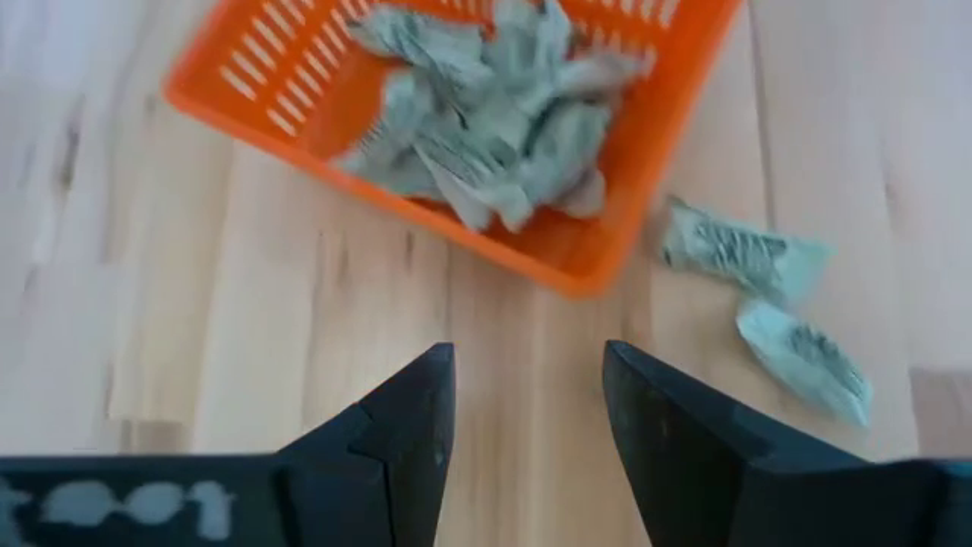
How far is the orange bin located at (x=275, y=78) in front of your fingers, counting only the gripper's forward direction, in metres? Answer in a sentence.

Counting only the direction the gripper points, the orange bin located at (x=275, y=78) is ahead of the jaw tips by 0.105 metres.

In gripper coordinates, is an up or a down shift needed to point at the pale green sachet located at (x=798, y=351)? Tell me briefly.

It's down.

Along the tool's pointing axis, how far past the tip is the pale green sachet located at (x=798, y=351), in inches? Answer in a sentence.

Along the tool axis, the pale green sachet located at (x=798, y=351) sits beyond the tool tip by 2.0 inches.

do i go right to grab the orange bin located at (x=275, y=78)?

No.

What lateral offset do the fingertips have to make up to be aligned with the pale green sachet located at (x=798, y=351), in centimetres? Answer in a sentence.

The left/right displacement of the pale green sachet located at (x=798, y=351) relative to the tool tip is 9.4 centimetres to the right.

